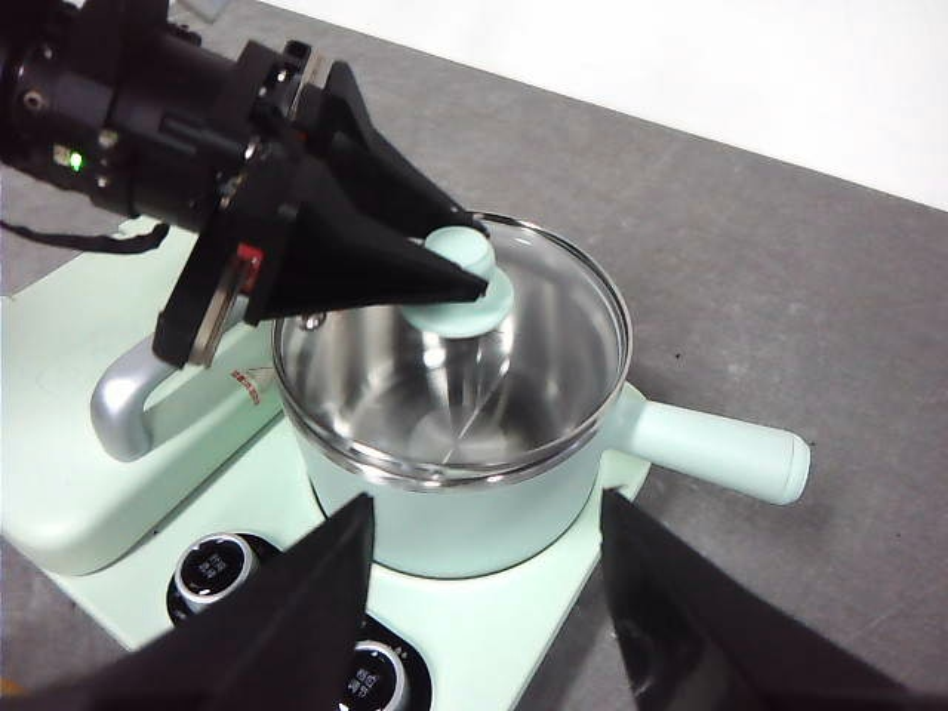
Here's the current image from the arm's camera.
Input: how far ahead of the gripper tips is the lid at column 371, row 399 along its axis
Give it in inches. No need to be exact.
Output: 8 in
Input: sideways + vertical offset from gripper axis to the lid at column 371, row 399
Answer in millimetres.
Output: left by 56 mm, down by 66 mm
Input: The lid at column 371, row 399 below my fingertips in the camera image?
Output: no
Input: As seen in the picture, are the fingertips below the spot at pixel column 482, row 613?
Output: no
